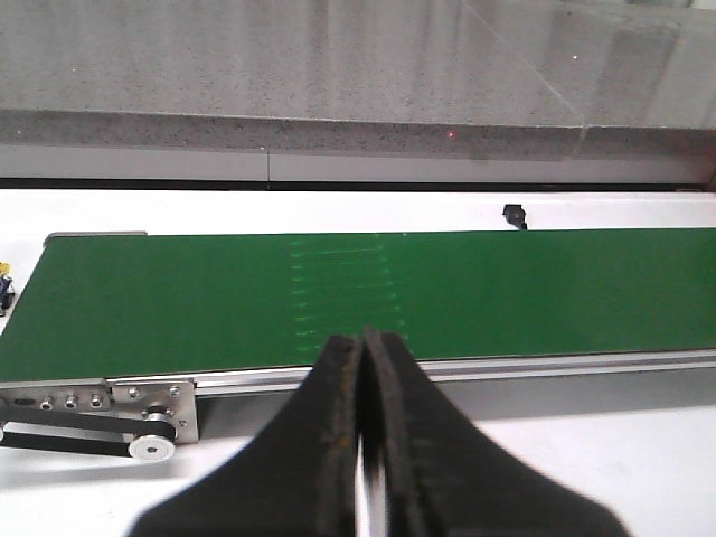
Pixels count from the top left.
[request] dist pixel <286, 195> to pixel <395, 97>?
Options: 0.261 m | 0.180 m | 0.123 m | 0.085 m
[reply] 0.180 m
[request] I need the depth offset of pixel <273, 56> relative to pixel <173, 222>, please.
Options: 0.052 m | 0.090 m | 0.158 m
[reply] 0.158 m
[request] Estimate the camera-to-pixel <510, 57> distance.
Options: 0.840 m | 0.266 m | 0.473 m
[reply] 0.840 m
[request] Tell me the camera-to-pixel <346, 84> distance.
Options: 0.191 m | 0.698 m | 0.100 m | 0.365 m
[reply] 0.698 m
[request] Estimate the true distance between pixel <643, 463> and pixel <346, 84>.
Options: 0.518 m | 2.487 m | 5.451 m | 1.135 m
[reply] 0.518 m
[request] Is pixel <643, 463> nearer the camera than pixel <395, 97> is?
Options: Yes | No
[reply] Yes
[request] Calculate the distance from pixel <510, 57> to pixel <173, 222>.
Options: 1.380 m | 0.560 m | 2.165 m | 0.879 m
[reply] 0.560 m
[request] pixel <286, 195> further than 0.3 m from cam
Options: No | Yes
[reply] Yes
